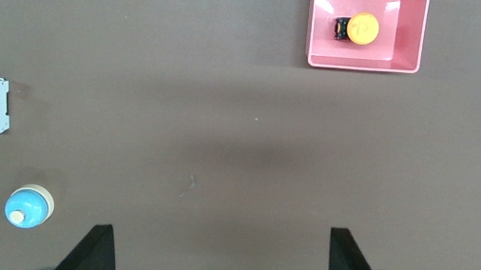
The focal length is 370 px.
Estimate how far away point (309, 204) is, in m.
0.579
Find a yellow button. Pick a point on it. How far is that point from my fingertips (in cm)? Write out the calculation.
Where the fingertips would meet: pixel (225, 237), depth ≈ 16.4 cm
Yellow button: pixel (362, 29), depth ≈ 44.9 cm
Ahead = object depth − fingertip depth = 44.9 − 16.4 = 28.5 cm
Right of the fingertips ≈ 14.9 cm
Down from the fingertips ≈ -14.9 cm
Distance = √(ahead² + right² + down²) = √(28.5² + 14.9² + (-14.9)²) = 35.4 cm
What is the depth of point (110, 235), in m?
0.146
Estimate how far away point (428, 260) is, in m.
0.601
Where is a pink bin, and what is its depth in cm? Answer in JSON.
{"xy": [400, 6], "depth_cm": 51.8}
